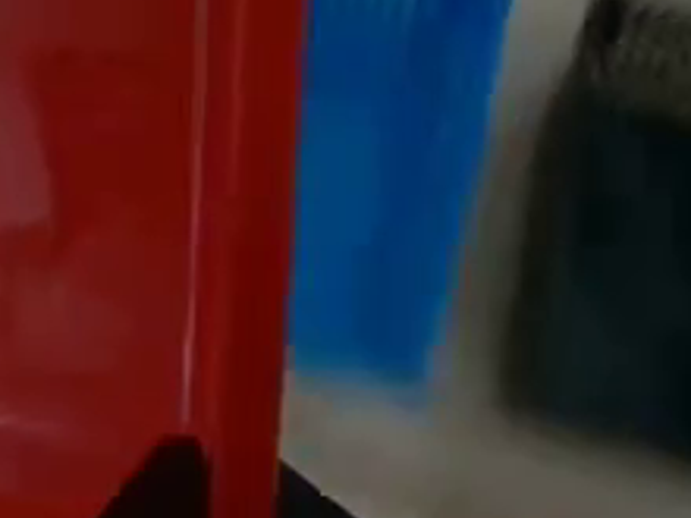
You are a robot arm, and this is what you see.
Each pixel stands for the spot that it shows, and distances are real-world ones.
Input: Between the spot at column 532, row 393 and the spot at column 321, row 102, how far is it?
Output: 12.5cm
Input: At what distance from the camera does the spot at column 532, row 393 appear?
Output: 36.2cm
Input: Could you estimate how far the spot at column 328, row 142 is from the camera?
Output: 37.1cm
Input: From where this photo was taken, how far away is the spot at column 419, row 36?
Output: 37.8cm
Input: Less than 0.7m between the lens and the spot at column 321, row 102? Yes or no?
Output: yes
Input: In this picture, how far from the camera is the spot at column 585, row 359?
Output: 37.1cm
